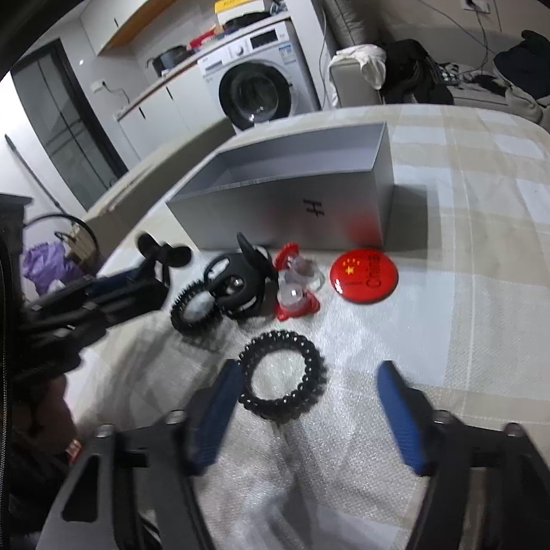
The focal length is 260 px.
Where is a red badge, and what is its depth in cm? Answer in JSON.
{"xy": [363, 275], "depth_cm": 16.1}
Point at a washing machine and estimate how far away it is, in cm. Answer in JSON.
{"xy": [256, 77], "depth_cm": 100.8}
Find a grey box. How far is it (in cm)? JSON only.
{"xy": [313, 189], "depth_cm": 15.1}
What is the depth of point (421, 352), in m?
0.13
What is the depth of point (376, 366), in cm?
13.0
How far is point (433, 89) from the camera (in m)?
0.72
